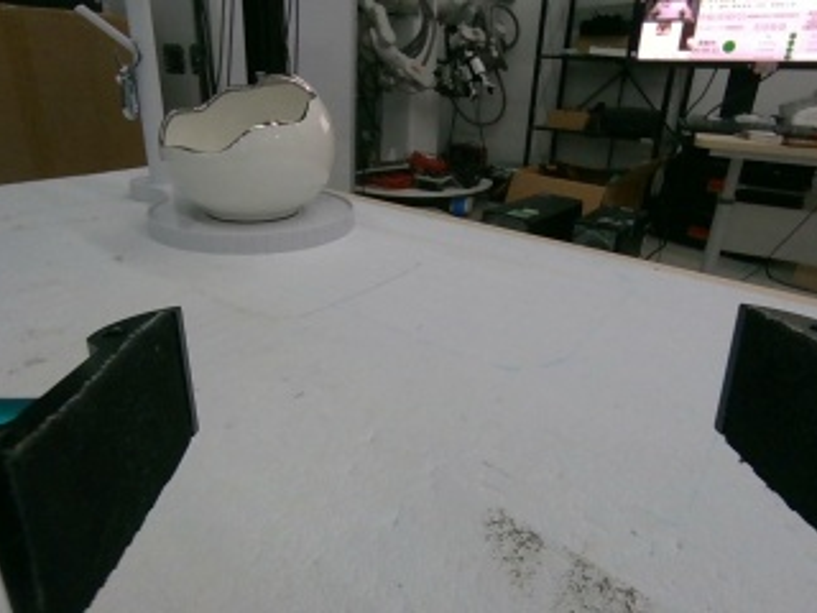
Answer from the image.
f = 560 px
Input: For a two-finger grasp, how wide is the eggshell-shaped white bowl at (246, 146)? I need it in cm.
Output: 12.5
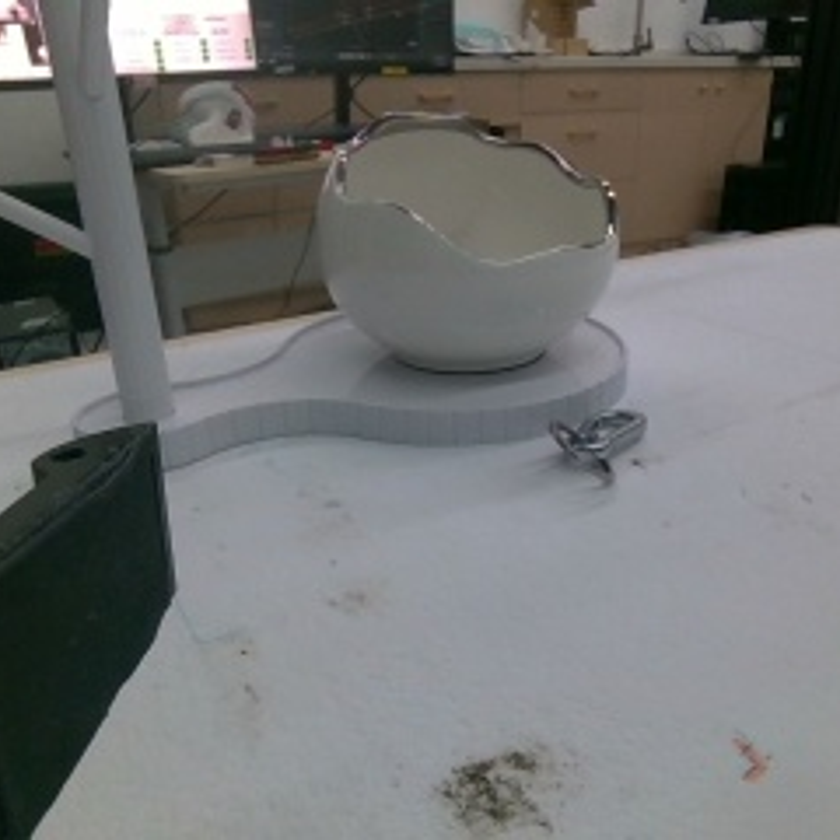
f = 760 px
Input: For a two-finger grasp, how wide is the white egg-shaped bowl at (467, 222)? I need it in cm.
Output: 12.7
